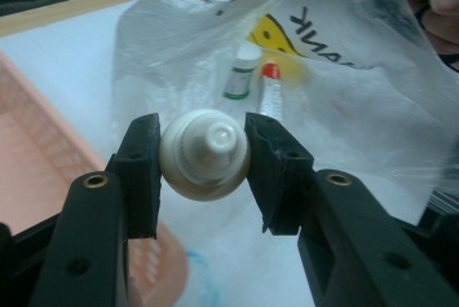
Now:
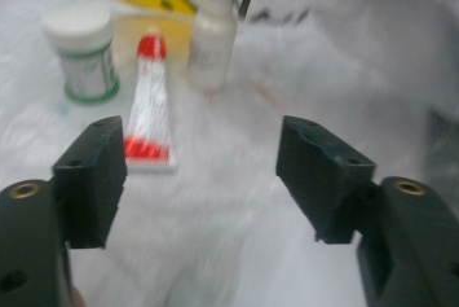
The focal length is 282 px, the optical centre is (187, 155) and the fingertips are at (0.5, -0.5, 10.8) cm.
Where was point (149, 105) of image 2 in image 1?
[272, 104]
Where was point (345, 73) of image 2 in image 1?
[399, 103]
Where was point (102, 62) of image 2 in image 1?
[249, 76]
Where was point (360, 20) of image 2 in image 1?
[409, 74]
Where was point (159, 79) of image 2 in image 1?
[278, 91]
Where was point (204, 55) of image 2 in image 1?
[303, 80]
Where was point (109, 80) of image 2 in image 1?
[246, 87]
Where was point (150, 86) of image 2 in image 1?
[272, 94]
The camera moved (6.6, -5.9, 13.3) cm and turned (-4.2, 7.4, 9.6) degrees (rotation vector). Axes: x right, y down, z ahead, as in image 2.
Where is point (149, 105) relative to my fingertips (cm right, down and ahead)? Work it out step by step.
Same point in image 1: (272, 104)
Lens distortion: small
Without the rotation = (272, 104) rotated by (4.2, -7.4, -9.6) degrees = (224, 74)
Parallax in x = 224 - 149 = 75 px
Pixels from centre = 224 - 187 = 37 px
Depth = (focal length * move right - pixels from centre * move ahead) / parallax = (282 * 6.6 - 37 * 13.3) / 75 = (1861.2 - 492.1) / 75 = 1369.1 / 75 = 18.3 cm
Right of the camera = (x - centre x) * depth / focal length = (149 - 187) * 18.3 / 282 = -2.5 cm
Down from the camera = (y - centre y) * depth / focal length = (105 - 155) * 18.3 / 282 = -3.2 cm
Offset = (right, down, depth) - fingertips = (-2.5, -3.2, 18.3) - (0.5, -0.5, 10.8) = (-3.0, -2.7, 7.5) cm
Is that point where the fingertips would close? no
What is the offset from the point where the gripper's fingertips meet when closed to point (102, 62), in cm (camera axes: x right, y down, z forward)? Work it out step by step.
Same point in image 1: (249, 76)
Lens distortion: small
Without the rotation = (249, 76) rotated by (4.2, -7.4, -9.6) degrees = (197, 48)
Parallax in x = 197 - 102 = 95 px
Pixels from centre = 197 - 187 = 10 px
Depth = (focal length * move right - pixels from centre * move ahead) / parallax = (282 * 6.6 - 10 * 13.3) / 95 = (1861.2 - 133) / 95 = 1728.2 / 95 = 18.2 cm
Right of the camera = (x - centre x) * depth / focal length = (102 - 187) * 18.2 / 282 = -5.5 cm
Down from the camera = (y - centre y) * depth / focal length = (62 - 155) * 18.2 / 282 = -6.0 cm
Offset = (right, down, depth) - fingertips = (-5.5, -6.0, 18.2) - (0.5, -0.5, 10.8) = (-6.0, -5.5, 7.4) cm
Is that point where the fingertips would close? no
